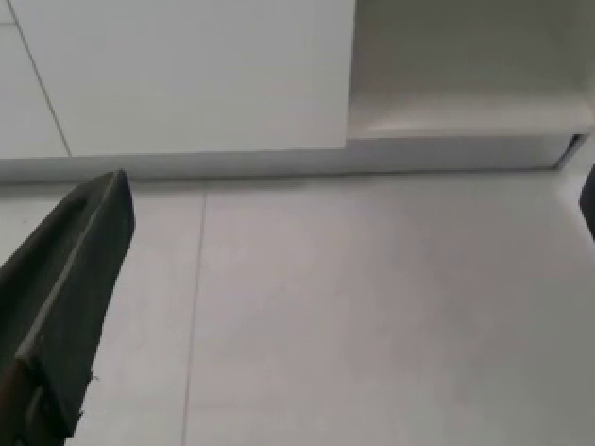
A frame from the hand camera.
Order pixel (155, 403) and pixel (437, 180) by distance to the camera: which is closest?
Pixel (155, 403)
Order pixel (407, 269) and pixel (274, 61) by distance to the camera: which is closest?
Pixel (274, 61)
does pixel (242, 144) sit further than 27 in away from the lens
Yes
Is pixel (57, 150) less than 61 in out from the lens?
Yes
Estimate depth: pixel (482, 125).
35.5 in
